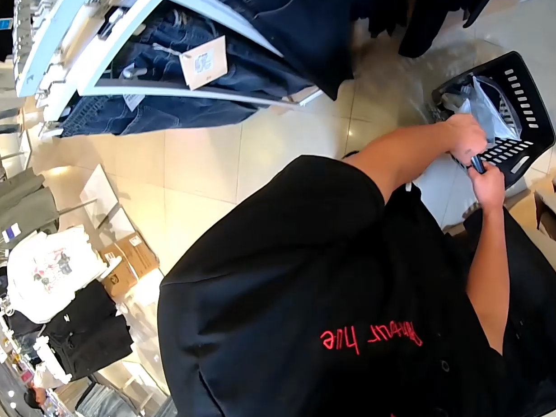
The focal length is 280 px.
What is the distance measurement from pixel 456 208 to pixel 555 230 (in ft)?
1.848

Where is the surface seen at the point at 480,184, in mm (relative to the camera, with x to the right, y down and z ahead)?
(425, -54, 469)

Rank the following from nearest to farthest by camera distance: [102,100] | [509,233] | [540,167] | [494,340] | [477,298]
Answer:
[494,340] < [477,298] < [102,100] < [509,233] < [540,167]

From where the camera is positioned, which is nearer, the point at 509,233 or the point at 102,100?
the point at 102,100

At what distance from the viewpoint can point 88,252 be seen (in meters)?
1.571

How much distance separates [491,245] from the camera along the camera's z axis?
399 millimetres

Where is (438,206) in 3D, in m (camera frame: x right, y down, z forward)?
(0.834, -0.011, 1.279)

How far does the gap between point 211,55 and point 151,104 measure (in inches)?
7.37

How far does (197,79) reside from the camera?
0.527 m

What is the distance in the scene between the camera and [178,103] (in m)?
0.628

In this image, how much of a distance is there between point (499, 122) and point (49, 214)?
2474mm

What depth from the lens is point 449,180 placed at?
127.7 centimetres

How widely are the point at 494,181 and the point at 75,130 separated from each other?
892 mm

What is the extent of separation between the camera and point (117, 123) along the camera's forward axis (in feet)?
1.731

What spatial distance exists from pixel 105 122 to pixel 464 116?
769mm

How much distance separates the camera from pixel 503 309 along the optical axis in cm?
31.1

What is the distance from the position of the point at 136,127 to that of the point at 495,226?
809 mm

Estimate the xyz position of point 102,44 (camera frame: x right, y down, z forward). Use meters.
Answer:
(-0.251, -0.230, 0.281)

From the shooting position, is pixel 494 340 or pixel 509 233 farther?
pixel 509 233

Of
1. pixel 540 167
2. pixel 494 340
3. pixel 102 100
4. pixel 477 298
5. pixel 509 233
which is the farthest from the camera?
pixel 540 167

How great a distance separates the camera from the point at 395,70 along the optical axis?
1.146 metres

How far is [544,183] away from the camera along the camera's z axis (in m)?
0.936
